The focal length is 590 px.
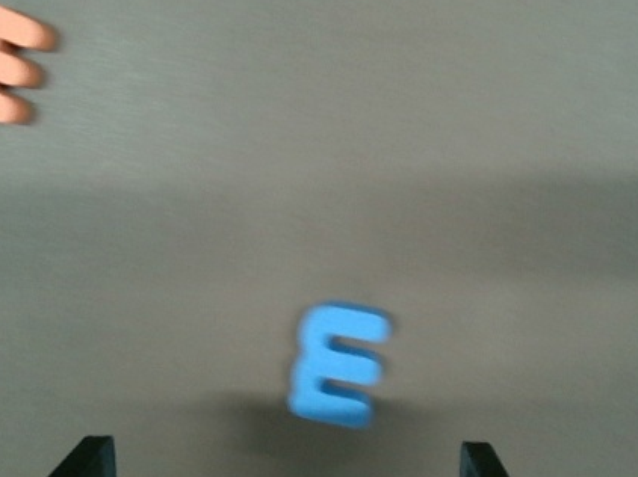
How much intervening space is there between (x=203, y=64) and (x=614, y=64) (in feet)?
0.380

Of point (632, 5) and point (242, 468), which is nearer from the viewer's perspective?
point (632, 5)

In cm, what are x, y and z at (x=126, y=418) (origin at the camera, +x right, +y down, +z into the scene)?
(-6.3, 5.9, 19.1)

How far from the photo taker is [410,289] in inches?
6.91

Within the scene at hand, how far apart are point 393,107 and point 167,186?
71 millimetres

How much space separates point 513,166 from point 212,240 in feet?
0.300

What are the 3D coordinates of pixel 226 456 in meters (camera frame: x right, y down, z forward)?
(-0.030, 0.071, 0.190)

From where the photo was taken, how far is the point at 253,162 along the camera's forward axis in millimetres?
174

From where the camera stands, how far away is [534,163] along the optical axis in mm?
166

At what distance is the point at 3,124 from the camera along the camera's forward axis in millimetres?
180

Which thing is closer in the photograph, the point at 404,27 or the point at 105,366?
the point at 404,27

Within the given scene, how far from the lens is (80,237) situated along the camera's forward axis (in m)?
0.183

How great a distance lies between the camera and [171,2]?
0.170 metres

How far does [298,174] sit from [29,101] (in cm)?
8.5

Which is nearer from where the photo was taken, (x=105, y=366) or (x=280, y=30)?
(x=280, y=30)

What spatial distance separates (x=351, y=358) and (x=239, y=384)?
3.9cm

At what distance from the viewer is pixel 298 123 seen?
6.75 inches

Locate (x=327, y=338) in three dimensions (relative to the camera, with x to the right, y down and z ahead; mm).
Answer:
(3, 30, 174)

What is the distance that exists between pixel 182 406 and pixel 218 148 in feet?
0.274

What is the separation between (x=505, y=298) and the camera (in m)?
0.173

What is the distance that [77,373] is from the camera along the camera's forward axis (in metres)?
0.191
